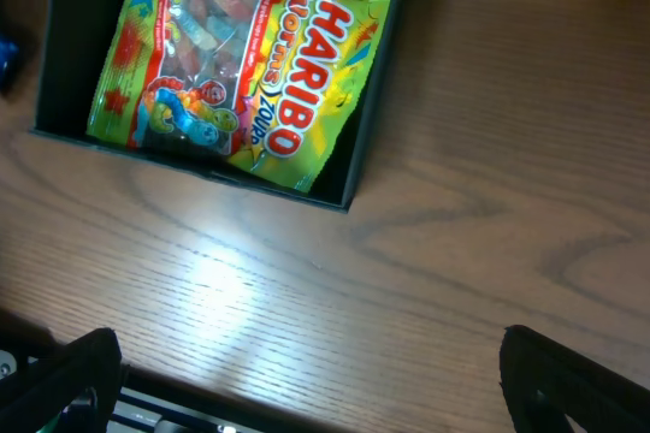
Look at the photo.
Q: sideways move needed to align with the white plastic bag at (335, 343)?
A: The camera can't see the white plastic bag from here.
